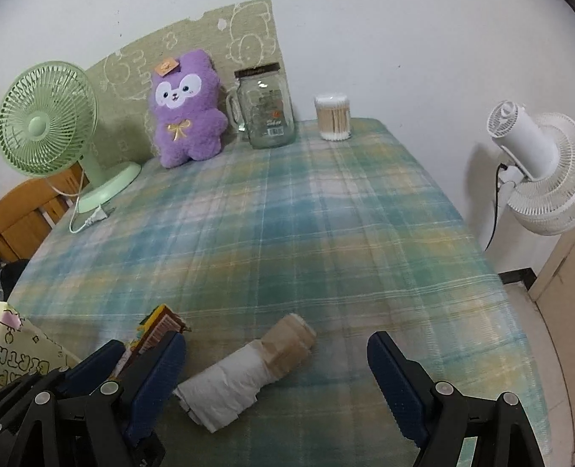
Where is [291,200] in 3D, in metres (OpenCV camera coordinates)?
(0.004, -0.037, 0.288)

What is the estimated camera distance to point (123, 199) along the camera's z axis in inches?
15.62

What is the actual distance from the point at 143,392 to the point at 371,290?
162 mm

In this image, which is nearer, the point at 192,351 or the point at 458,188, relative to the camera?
the point at 192,351

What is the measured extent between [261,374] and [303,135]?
0.399 meters

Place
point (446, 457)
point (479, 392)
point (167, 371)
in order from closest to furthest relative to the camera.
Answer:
point (446, 457) → point (167, 371) → point (479, 392)

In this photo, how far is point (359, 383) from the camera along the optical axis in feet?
0.433

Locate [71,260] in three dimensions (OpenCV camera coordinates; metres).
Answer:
(-0.323, 0.029, 0.291)

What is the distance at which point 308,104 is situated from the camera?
0.479 meters

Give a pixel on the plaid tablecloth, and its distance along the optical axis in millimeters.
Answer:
[299, 236], 239 millimeters

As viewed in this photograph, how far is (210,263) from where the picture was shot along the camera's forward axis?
232mm

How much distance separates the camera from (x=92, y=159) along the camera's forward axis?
417mm

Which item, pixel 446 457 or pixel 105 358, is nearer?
pixel 446 457

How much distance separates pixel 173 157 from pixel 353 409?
46.1 cm

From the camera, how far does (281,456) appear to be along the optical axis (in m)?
0.104

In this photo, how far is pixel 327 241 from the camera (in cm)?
22.9

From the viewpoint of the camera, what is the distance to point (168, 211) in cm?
32.2

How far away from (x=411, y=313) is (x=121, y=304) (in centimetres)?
25.5

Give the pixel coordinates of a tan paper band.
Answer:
[286, 344]
